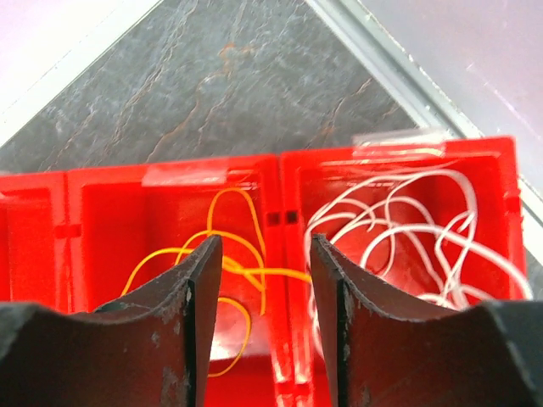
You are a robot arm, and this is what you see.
(1) the depth at point (x=541, y=267) in cm? Round it.
Solution: 23
(2) the depth at point (x=450, y=114) in cm? Round it.
Solution: 27
(3) the depth at point (x=40, y=54) in cm? Round it.
Solution: 27
(4) the depth at point (x=318, y=309) in cm? Round it.
Solution: 13
(5) the depth at point (x=275, y=309) in cm? Round it.
Solution: 17
(6) the depth at point (x=466, y=219) in cm? Round it.
Solution: 18
(7) What's the range from the camera to point (x=416, y=81) in cm? Round it.
Solution: 28
